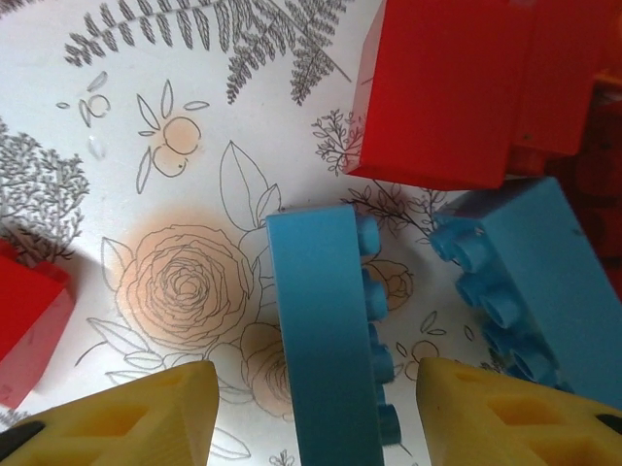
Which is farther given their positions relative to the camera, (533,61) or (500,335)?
(500,335)

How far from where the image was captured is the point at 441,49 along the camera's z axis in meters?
0.078

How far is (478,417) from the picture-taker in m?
0.063

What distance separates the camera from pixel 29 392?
11.2 centimetres

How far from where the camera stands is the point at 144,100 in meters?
0.107

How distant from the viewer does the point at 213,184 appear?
0.109 meters

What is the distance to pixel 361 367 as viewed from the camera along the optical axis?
0.084 meters

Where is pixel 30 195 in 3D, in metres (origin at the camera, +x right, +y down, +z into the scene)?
(-0.081, -0.011, 0.107)

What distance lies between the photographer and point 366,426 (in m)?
0.085

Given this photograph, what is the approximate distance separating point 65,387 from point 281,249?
0.284 feet

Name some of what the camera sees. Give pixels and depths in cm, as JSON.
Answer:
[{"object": "red brick", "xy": [447, 86], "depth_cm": 7.9}, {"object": "long blue brick", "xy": [326, 329], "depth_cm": 8.3}]

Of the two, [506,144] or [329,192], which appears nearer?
[506,144]

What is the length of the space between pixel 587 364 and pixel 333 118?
0.088m

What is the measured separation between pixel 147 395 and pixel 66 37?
0.323 feet

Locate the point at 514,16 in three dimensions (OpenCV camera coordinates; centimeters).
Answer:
(4.2, -4.5, 7.8)

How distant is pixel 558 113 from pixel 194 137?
3.57 inches

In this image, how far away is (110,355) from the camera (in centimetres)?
11.3
